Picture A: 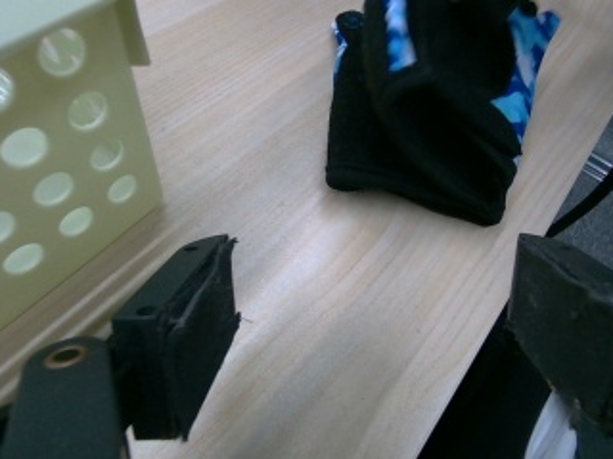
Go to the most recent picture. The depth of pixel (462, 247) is 6.0 in.
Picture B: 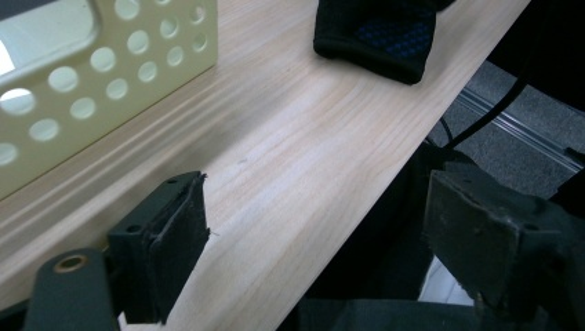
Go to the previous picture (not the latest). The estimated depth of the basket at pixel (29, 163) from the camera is 3.7 in.
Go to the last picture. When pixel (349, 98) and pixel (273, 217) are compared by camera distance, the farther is pixel (349, 98).
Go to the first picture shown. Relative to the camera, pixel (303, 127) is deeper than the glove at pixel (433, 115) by 1.8 in.
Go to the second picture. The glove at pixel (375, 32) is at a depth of 7.3 in.
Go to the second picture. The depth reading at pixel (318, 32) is 7.1 in.
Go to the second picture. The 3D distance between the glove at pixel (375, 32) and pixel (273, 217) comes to 5.2 in.
